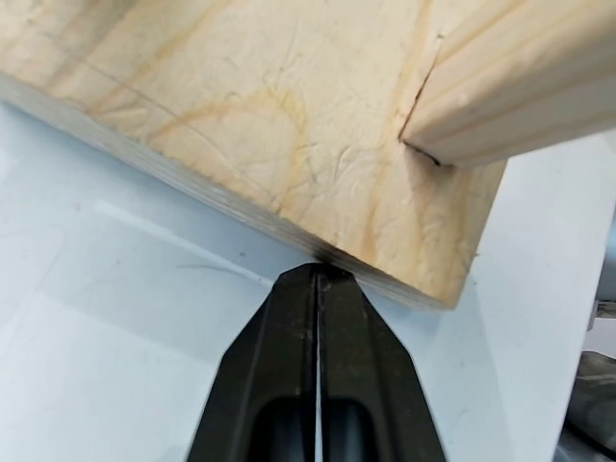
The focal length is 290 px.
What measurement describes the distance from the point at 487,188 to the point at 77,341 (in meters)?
0.122

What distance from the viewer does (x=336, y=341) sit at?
0.063m

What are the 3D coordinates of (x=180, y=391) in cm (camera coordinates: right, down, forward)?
(-3.8, 3.9, 8.2)

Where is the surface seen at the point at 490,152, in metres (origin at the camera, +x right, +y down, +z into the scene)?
(0.042, -0.024, 0.069)

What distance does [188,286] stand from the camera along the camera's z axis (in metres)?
0.086

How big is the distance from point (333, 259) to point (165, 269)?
0.049 m

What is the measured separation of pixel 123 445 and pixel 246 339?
0.049m

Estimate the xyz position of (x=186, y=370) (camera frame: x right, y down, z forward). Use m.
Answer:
(-0.036, 0.033, 0.083)

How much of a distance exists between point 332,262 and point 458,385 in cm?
6.8

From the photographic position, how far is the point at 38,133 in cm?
8.2

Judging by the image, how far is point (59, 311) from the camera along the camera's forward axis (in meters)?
0.078

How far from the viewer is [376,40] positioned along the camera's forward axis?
7.3 cm

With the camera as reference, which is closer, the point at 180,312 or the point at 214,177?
the point at 214,177

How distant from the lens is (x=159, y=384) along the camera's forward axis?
81 mm

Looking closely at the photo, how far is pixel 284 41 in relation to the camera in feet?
0.217

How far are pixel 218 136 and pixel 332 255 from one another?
40 millimetres

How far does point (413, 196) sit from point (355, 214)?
17 mm

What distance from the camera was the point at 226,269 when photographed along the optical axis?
9.1cm

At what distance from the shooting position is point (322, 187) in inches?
2.69

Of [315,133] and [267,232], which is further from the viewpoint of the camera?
[267,232]
